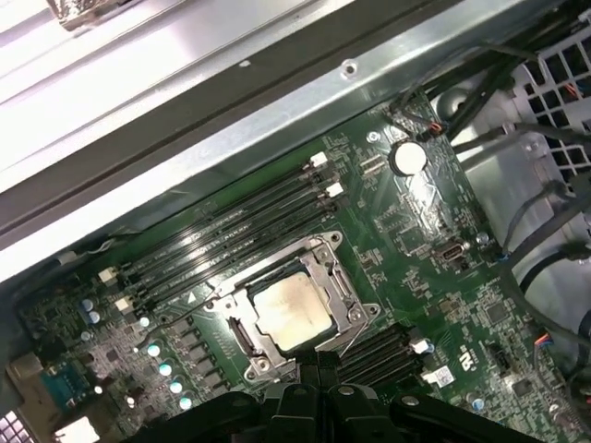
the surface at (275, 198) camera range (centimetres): 24
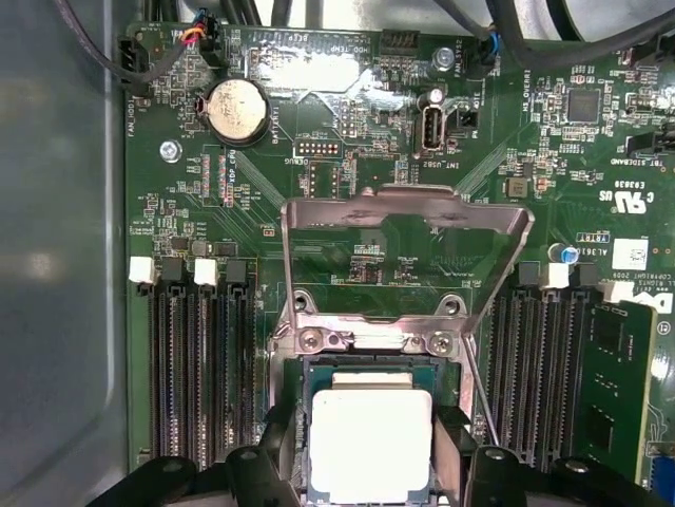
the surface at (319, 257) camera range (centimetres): 15
